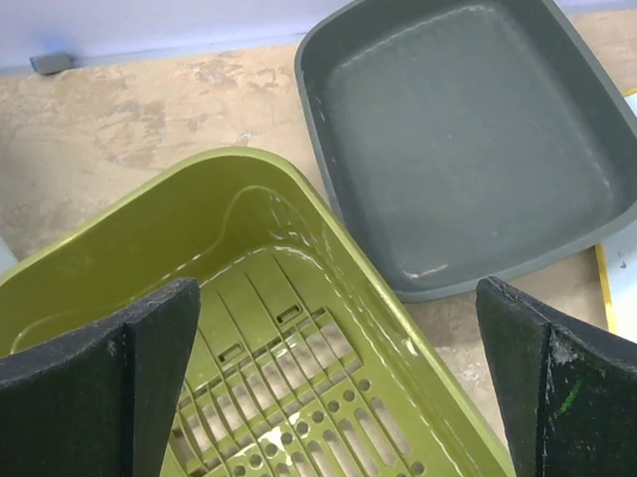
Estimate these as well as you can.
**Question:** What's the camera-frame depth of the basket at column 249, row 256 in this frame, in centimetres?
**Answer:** 46.4 centimetres

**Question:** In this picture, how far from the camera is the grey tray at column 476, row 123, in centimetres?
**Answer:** 47.1 centimetres

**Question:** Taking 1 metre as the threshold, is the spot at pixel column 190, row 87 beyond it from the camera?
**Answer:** no

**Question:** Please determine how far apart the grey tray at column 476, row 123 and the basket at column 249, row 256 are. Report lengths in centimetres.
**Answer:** 26.6 centimetres

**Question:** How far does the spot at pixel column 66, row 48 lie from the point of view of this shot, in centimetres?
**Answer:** 68.3 centimetres

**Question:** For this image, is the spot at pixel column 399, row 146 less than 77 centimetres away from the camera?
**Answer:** yes

